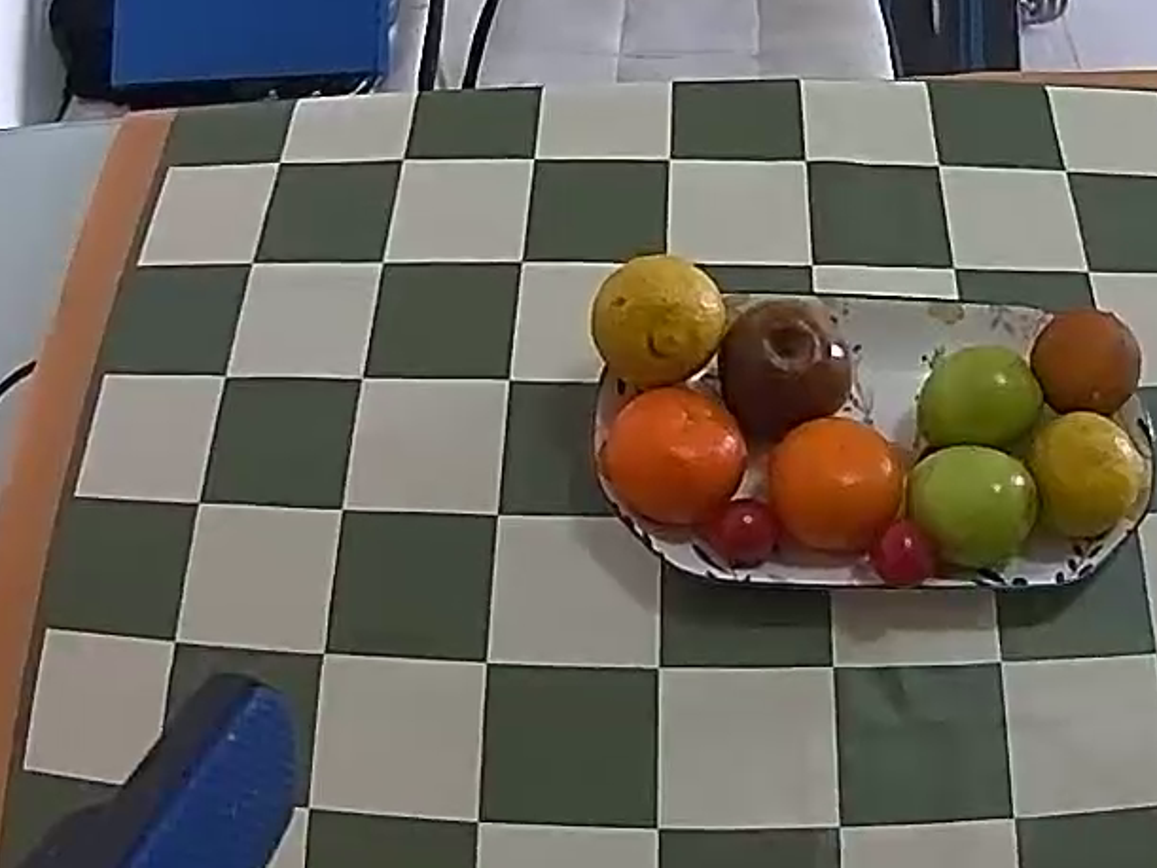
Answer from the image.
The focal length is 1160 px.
Input: To keep the brown-red apple from colliding with the dark orange fruit located at <1087, 364>, which sideways direction in the image should it not be moved, left or right?
[A] left
[B] right
Output: [B] right
Input: Which direction, right or left as seen by the camera, moves the dark orange fruit located at <1087, 364> horizontally farther from the brown-red apple?
[A] left
[B] right
Output: [B] right
